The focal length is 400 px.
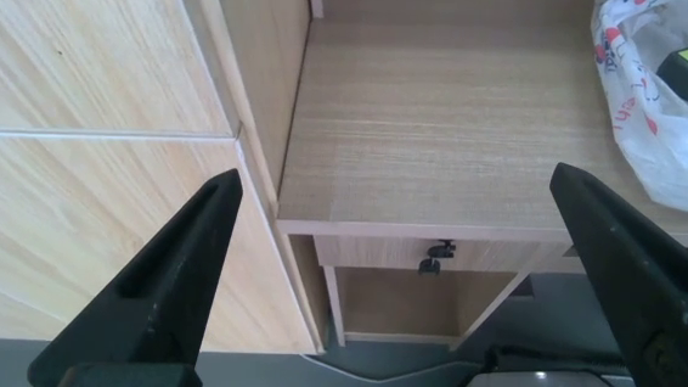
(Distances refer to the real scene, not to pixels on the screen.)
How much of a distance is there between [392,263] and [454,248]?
3.77 inches

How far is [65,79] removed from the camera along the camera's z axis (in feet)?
0.854

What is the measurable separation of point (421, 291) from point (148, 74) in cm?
83.7

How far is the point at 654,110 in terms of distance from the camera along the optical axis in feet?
1.213

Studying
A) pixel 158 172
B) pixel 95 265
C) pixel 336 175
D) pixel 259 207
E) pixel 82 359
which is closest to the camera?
pixel 82 359

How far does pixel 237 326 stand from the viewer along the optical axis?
76.0cm

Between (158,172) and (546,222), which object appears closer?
(158,172)

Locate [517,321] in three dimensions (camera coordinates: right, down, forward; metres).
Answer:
(0.450, 0.334, 1.032)

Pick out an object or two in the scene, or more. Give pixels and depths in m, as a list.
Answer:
- bag (681,141): 0.337 m

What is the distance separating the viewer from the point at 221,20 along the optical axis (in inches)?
9.39

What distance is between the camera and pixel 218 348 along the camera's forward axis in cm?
93.7

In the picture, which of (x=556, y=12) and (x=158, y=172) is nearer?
(x=158, y=172)

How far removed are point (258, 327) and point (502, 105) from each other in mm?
574

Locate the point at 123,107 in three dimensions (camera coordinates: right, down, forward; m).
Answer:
(-0.149, -0.058, 0.279)

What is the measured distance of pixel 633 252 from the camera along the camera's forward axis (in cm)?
8.8

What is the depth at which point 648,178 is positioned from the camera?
0.376m

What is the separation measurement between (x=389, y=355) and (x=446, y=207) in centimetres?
72.0

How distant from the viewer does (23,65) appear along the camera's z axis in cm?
25.1
